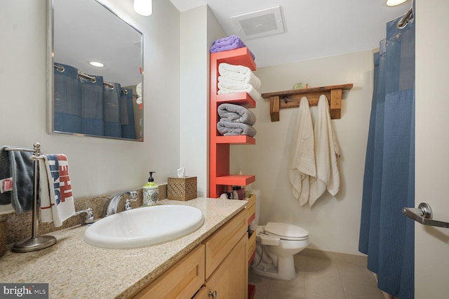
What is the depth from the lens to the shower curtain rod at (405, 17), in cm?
115.8
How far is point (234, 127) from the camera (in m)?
1.450
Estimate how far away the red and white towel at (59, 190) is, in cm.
65.2
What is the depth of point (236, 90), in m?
1.476
